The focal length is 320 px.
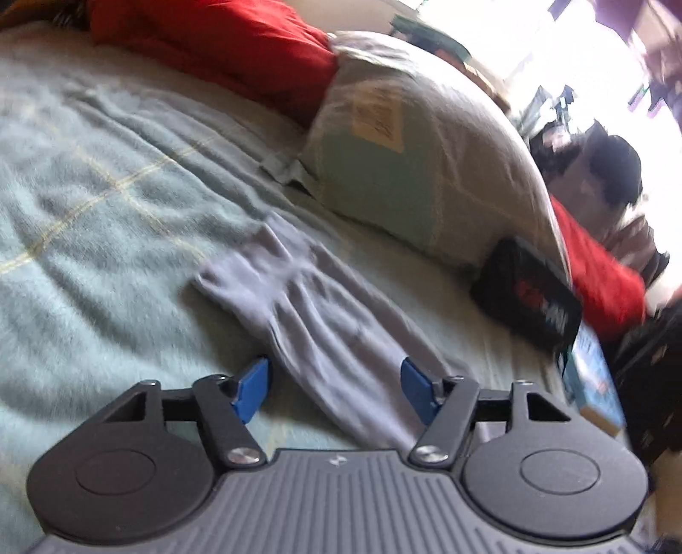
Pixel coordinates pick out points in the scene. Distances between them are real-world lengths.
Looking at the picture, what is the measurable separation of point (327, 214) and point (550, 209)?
0.334 m

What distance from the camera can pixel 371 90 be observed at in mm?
314

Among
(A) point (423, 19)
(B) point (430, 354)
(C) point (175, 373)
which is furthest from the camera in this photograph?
(A) point (423, 19)

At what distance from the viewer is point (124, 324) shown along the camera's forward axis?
11.7cm

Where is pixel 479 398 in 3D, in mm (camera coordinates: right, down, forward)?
(43, 34, 87)

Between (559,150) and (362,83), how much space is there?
1.355 metres

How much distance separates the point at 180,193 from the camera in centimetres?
18.8

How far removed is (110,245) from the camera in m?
0.134

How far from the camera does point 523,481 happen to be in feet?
0.155

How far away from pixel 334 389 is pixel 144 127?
25.6cm

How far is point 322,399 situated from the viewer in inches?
5.88

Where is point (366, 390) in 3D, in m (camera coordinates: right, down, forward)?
(0.016, 0.057, 0.171)

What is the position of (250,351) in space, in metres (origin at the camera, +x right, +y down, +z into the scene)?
(-0.043, 0.031, 0.149)

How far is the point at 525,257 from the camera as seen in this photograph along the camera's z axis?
1.049ft

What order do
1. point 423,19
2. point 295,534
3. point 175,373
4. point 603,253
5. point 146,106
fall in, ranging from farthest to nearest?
1. point 423,19
2. point 603,253
3. point 146,106
4. point 175,373
5. point 295,534

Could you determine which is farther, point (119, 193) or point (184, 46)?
point (184, 46)

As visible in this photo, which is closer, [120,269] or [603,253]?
[120,269]

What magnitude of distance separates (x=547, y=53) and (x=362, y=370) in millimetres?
2492

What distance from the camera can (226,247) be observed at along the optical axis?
18.4 centimetres

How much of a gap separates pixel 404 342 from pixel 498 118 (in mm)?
400

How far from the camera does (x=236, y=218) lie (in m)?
0.204

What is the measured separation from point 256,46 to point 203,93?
0.109m

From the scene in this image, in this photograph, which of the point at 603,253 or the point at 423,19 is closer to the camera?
the point at 603,253
